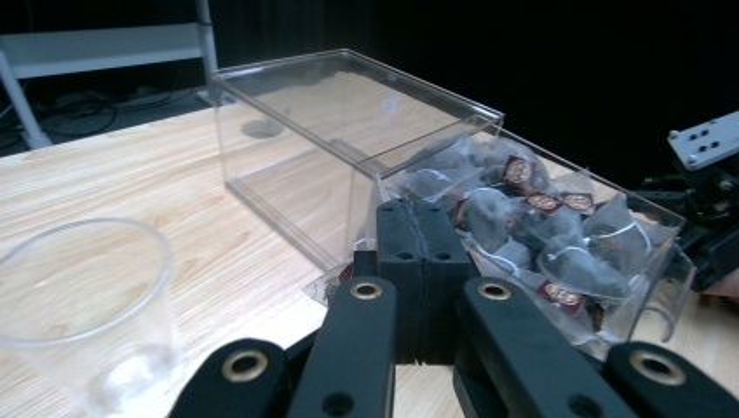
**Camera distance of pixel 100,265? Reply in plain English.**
It's about 19.6 centimeters away.

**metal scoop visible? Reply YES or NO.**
NO

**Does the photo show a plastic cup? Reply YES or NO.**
YES

